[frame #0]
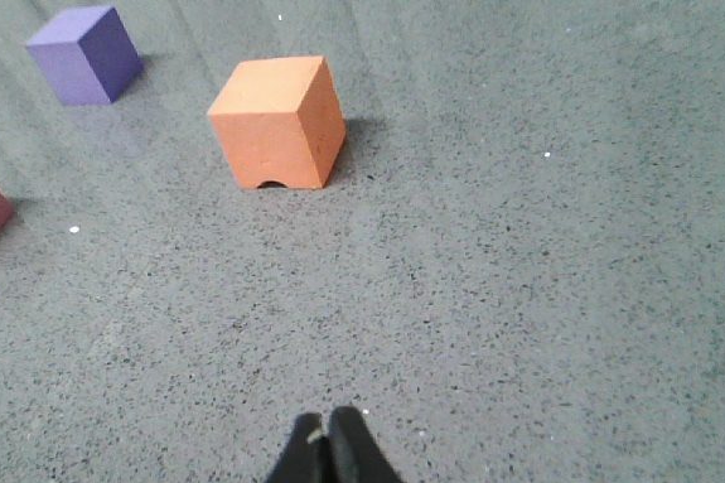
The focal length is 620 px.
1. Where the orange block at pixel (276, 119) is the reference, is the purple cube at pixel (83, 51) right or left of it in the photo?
left
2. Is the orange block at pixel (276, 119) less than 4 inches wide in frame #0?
yes
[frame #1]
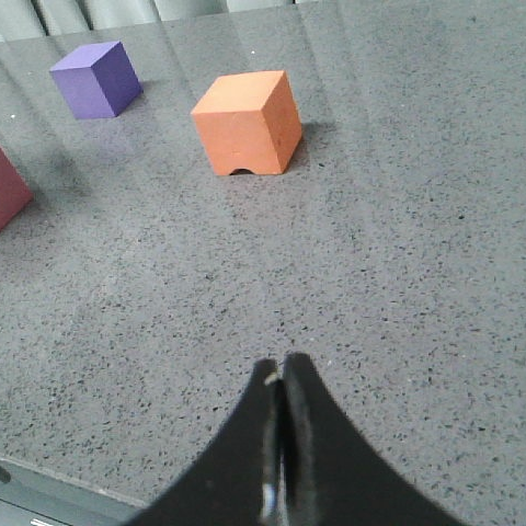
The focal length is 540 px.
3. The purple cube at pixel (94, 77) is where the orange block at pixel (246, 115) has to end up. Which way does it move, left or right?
left
